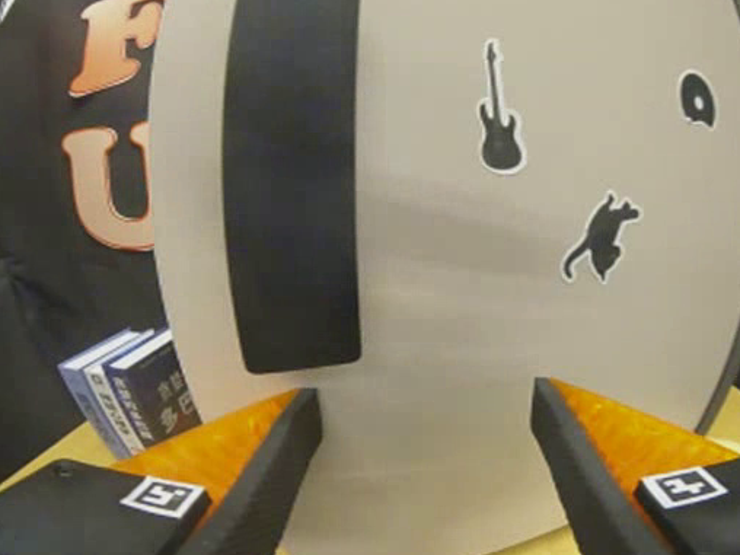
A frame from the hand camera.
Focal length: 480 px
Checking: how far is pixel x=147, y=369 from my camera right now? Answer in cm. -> Estimated at 56.4cm.
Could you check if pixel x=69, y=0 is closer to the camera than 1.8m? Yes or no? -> yes
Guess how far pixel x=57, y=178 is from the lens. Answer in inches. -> About 35.0in.
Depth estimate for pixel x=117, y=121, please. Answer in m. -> Estimated at 0.848m.
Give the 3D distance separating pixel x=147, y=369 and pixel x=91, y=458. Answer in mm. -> About 307mm.
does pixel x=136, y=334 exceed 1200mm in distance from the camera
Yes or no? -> no
